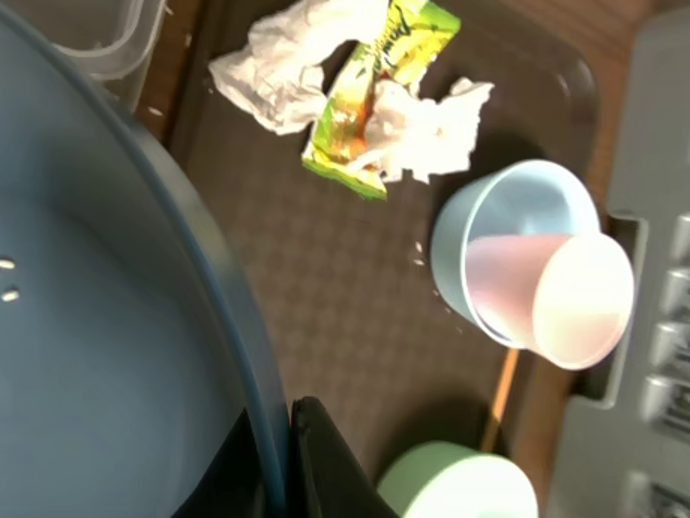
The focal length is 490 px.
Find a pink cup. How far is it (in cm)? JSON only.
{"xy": [549, 280], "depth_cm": 25.8}
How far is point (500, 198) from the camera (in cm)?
34.4
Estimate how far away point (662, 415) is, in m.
0.341
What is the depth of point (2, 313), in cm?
13.3
